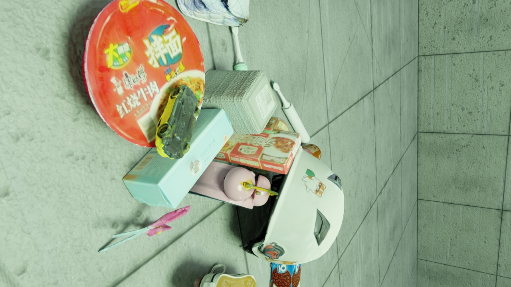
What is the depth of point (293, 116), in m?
0.876
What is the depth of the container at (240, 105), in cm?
62.0
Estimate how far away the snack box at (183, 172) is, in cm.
55.1
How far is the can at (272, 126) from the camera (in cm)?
77.3
